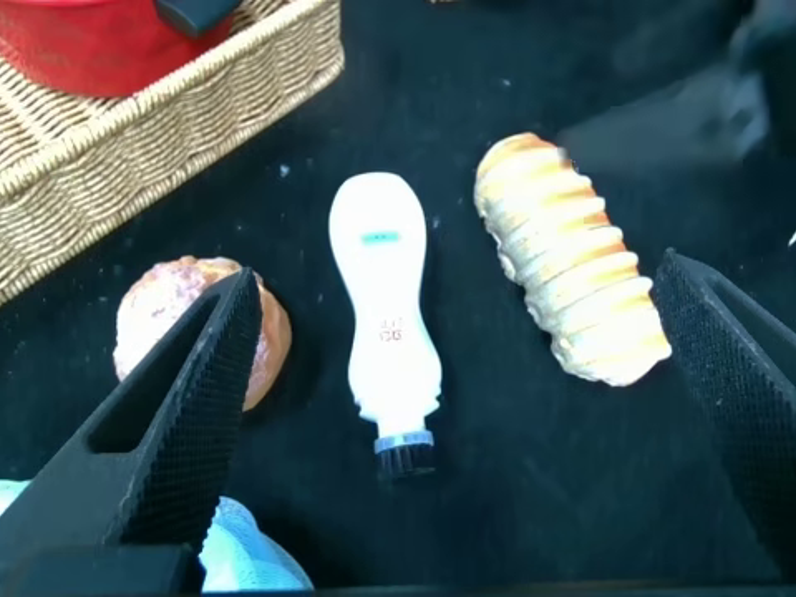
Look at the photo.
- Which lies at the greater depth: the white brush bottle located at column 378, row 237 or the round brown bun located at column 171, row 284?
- the white brush bottle
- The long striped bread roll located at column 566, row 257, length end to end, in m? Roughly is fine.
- 0.14 meters
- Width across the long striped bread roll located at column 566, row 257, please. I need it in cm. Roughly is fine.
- 6 centimeters
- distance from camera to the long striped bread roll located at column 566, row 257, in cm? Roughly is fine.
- 27 centimeters
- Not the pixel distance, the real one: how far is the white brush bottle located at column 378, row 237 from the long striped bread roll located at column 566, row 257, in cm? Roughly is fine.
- 9 centimeters
